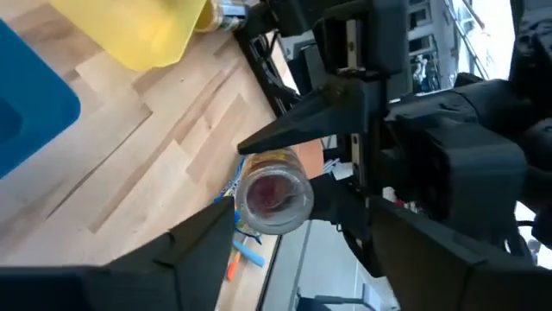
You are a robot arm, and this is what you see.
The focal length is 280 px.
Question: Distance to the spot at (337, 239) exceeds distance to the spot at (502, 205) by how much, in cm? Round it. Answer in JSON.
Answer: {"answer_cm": 312}

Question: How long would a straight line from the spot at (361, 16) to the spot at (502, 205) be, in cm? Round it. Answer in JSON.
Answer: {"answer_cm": 12}

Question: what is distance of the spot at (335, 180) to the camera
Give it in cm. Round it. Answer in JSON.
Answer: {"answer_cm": 22}

